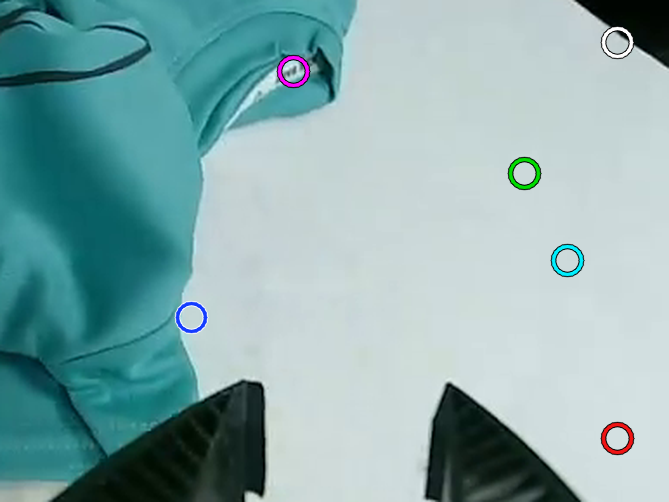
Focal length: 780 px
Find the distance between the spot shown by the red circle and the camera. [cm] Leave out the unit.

30.4

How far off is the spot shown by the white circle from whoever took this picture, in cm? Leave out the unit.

42.7

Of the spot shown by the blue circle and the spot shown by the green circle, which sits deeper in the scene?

spot shown by the green circle

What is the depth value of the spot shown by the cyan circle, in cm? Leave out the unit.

33.7

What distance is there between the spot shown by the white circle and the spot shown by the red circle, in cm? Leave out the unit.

22.4

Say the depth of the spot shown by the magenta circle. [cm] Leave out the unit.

31.3

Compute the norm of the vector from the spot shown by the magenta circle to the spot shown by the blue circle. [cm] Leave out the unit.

11.7

